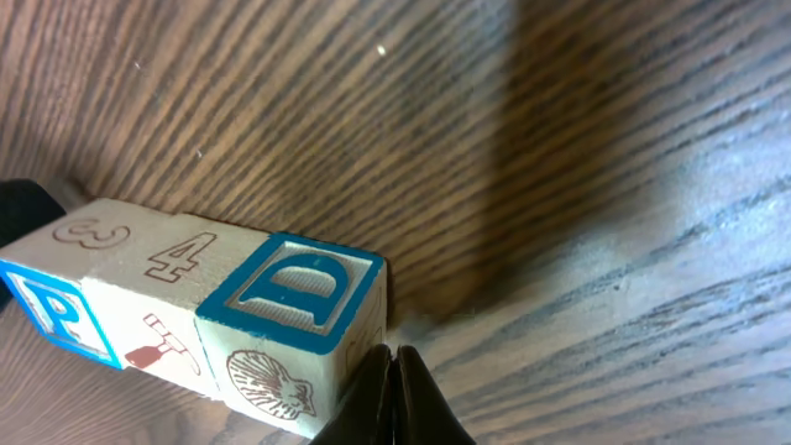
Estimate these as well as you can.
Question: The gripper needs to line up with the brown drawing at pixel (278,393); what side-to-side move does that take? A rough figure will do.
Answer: 0.02 metres to the left.

